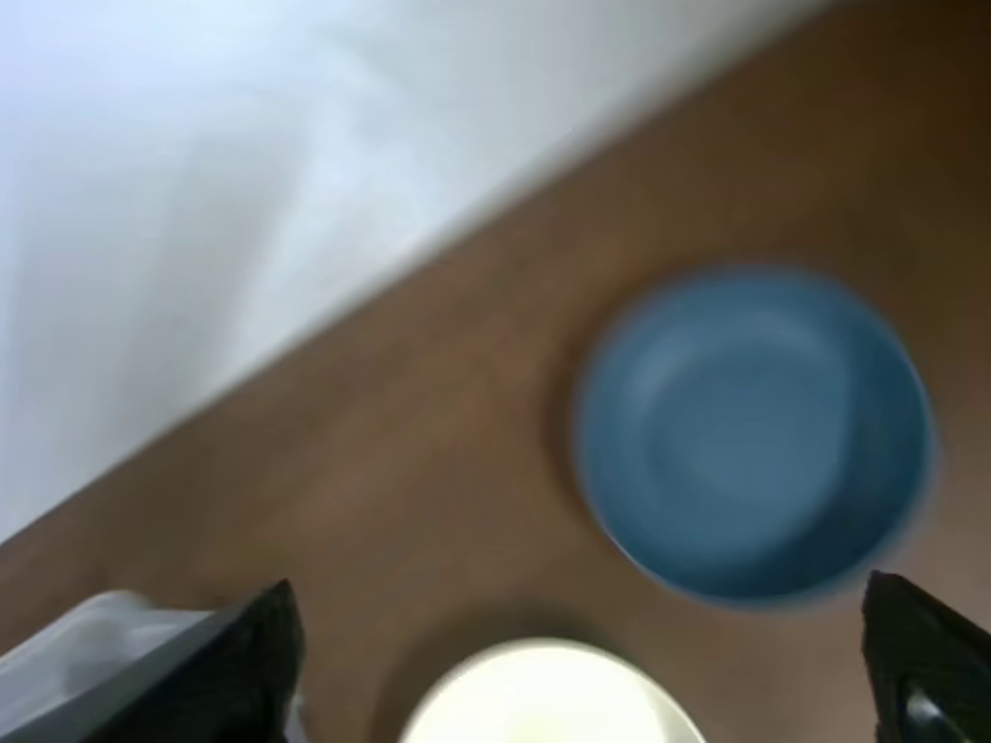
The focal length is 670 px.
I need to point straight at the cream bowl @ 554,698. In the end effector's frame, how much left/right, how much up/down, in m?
left by 0.009 and down by 0.289
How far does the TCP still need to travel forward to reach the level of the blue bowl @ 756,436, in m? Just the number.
0.300
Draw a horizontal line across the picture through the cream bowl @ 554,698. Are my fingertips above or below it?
above
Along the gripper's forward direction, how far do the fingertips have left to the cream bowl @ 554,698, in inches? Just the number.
8.8
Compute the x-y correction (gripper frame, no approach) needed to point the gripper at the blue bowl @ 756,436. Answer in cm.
right by 11.9 and down by 14.5
